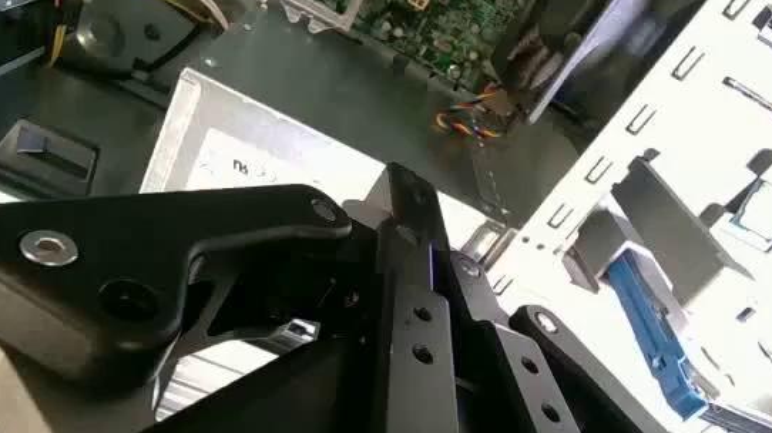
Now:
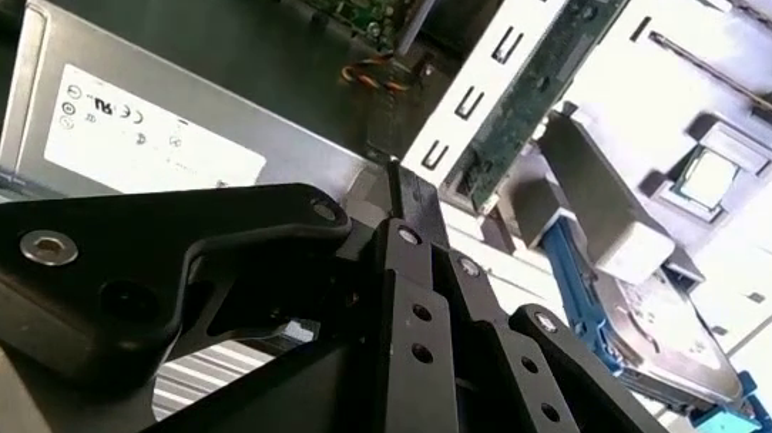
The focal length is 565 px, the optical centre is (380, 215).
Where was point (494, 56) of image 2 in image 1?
[628, 129]
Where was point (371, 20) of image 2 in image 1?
[451, 63]
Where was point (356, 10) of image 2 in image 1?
[438, 54]
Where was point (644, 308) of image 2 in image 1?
[717, 343]
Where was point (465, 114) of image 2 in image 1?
[593, 180]
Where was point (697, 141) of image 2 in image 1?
[757, 176]
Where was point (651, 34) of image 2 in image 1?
[725, 79]
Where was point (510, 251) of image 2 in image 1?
[595, 290]
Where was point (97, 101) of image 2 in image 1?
[235, 162]
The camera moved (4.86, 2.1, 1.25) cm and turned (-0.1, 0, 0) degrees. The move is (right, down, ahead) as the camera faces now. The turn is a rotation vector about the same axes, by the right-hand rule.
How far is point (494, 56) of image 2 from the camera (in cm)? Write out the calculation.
In image 1: (628, 129)
Lens distortion: small
Without the rotation = (628, 129) rotated by (0.1, 0, 0) degrees = (628, 128)
Shift in x = 628 - 494 = 134 px
Pixels from centre = 628 - 380 = 248 px
Depth = (focal length · move right - pixels from centre · move ahead) / shift = (565 · 4.86 - 248 · 1.25) / 134 = (2745.9 - 310) / 134 = 2435.9 / 134 = 18.2 cm
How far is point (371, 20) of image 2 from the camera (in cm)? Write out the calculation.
In image 1: (451, 63)
Lens distortion: small
Without the rotation = (451, 63) rotated by (0.1, 0, 0) degrees = (451, 62)
Shift in x = 451 - 371 = 80 px
Pixels from centre = 451 - 380 = 71 px
Depth = (focal length · move right - pixels from centre · move ahead) / shift = (565 · 4.86 - 71 · 1.25) / 80 = (2745.9 - 88.75) / 80 = 2657.15 / 80 = 33.2 cm
